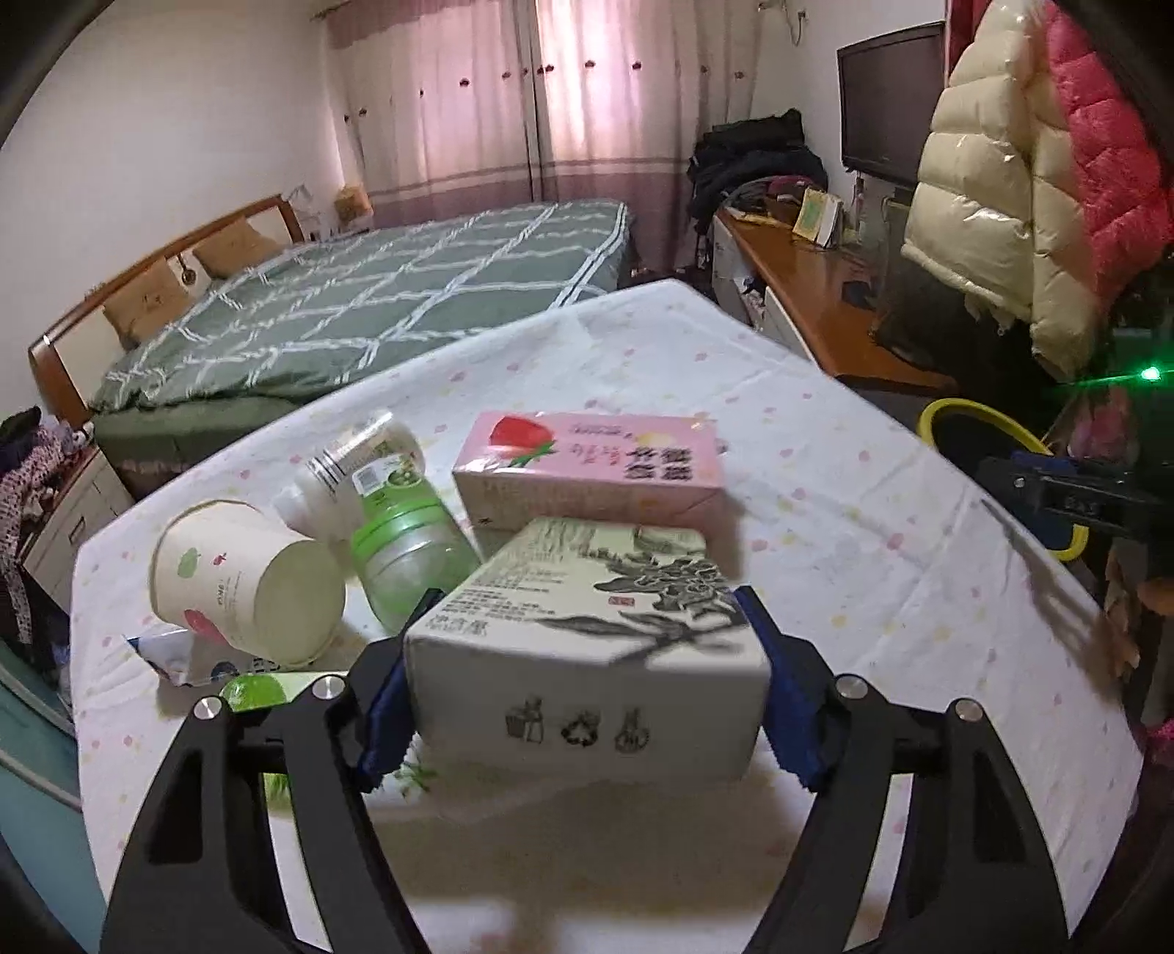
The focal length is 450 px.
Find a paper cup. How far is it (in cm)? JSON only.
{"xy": [243, 588], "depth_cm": 12.8}
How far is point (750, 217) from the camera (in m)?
1.600
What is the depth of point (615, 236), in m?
1.377
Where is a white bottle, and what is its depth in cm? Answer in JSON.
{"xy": [348, 465], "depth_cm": 20.6}
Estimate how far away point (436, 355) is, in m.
0.320
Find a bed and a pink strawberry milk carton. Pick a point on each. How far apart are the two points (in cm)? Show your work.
Bed: pixel (367, 309), depth ~ 104.7 cm
Pink strawberry milk carton: pixel (595, 463), depth ~ 19.9 cm
Gap in the image plane ~ 74.3 cm
Depth gap = 104.7 - 19.9 = 84.8 cm
Distance = sqrt(gap in the image plane**2 + depth gap**2) = sqrt(74.3**2 + 84.8**2) = 112.7 cm
